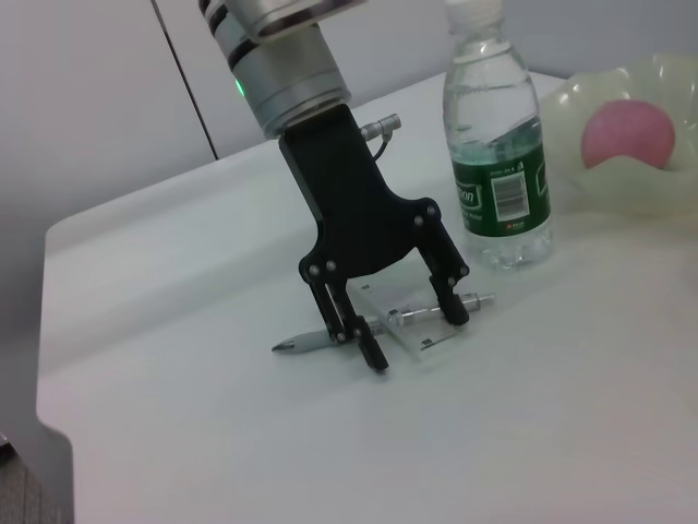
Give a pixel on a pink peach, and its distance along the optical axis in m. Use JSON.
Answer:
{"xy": [635, 133], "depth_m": 0.479}

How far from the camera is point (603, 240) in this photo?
18.00 inches

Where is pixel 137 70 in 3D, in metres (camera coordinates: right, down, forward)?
(-0.255, -0.226, 0.778)

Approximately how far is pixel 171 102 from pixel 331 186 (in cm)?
52.0

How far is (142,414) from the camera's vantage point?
422mm

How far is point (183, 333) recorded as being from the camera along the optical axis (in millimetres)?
493

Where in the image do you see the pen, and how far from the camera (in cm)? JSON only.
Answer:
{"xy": [328, 340], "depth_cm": 42.9}

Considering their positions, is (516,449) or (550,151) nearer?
(516,449)

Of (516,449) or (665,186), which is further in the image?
(665,186)

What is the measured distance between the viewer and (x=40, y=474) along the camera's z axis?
3.127ft

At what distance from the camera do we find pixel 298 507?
325 millimetres

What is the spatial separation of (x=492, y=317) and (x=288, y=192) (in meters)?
0.325

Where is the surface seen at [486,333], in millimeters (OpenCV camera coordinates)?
(80, 42, 402)

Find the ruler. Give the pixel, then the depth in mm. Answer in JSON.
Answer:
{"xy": [420, 325], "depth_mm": 423}

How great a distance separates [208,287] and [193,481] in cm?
21.5

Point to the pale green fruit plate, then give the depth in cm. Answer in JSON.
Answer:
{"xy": [567, 109], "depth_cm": 55.7}

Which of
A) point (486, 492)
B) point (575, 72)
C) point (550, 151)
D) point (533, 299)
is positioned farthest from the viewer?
point (575, 72)

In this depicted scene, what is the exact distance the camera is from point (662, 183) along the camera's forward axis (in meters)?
0.427

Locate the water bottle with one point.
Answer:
[496,164]

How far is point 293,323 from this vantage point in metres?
0.467

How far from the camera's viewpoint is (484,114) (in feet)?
1.312

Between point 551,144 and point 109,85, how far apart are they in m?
0.514
